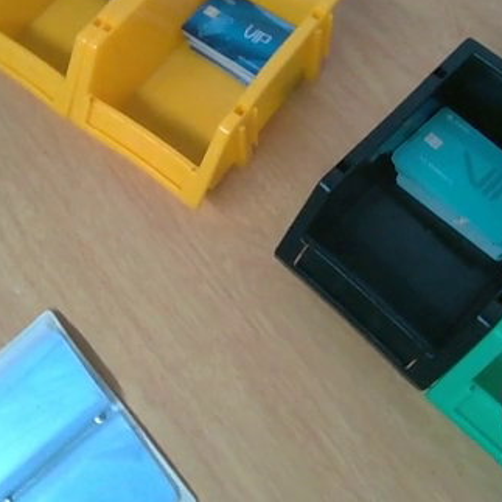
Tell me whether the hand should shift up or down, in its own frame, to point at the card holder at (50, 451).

down

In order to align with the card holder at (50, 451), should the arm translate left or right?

left

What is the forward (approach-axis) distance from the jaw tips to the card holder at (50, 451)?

191 millimeters

